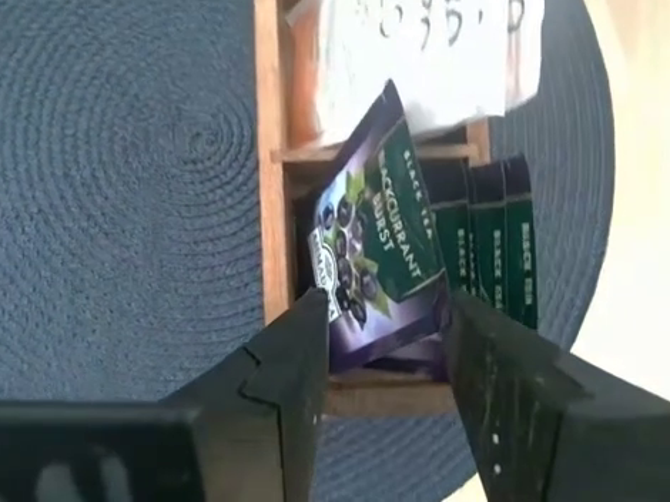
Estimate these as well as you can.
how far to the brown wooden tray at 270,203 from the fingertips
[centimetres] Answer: 6.5 centimetres away.
